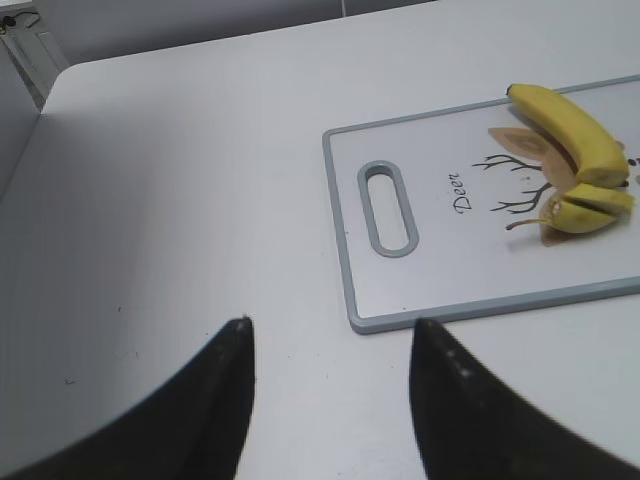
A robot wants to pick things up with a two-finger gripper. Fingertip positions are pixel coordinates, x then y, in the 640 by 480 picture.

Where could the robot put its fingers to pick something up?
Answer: [[530, 161], [630, 159]]

